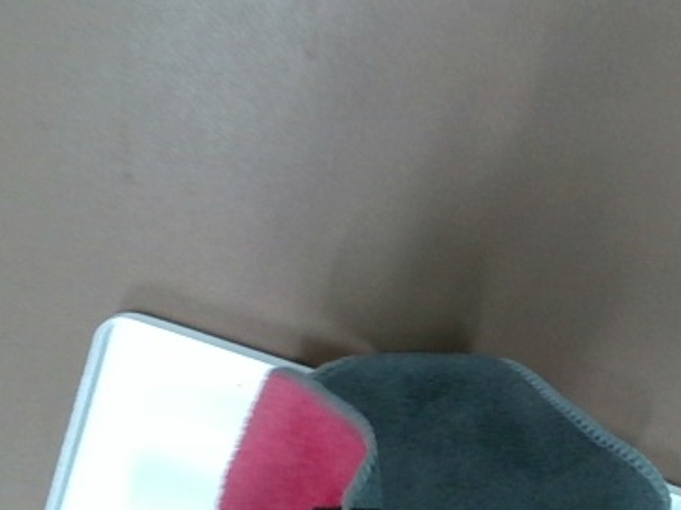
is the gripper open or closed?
can't tell, no gripper is clearly visible
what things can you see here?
a dark grey cloth and a pinkish-red piece of fabric on a white board or tray with a grey rim, on a plain brown surface.
How far from the camera would you say the cloth located at [516, 475] is? Reply in plain English.
The distance between the lens and the cloth located at [516, 475] is 20.0 cm.
Camera-to-pixel [250, 437] range? Reply in plain English.
The distance from the camera to pixel [250, 437] is 18.9 cm.
What's the length of the vector from the cloth located at [516, 475] to the white tray located at [162, 445]? Reply in plain English.
The straight-line distance between the cloth located at [516, 475] and the white tray located at [162, 445] is 13.2 cm.
Depth of the white tray located at [162, 445] from the viewer? Reply in plain English.
In camera coordinates, the white tray located at [162, 445] has a depth of 26.7 cm.
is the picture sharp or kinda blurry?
a bit soft and grainy
